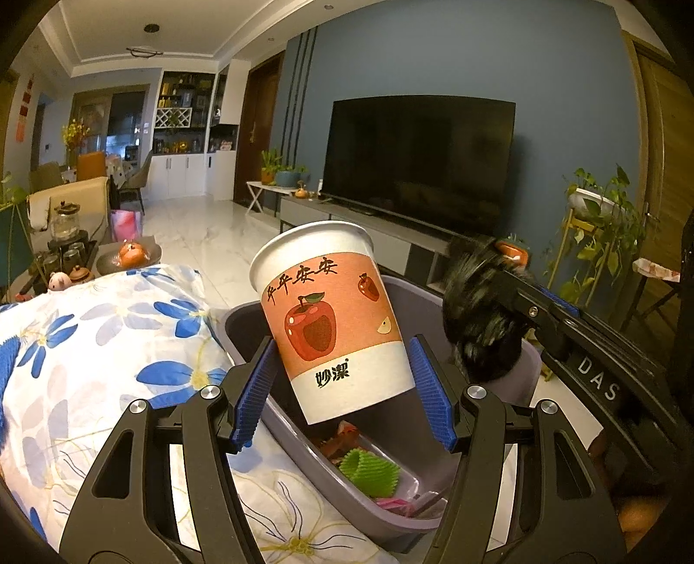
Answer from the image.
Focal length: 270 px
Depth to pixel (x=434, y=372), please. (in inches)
3.3 in
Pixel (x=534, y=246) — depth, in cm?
116.4 cm
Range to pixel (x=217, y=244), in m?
1.991 m
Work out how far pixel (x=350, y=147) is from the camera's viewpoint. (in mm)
1776 mm
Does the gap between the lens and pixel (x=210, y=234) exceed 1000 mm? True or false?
true
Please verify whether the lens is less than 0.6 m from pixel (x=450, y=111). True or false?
false
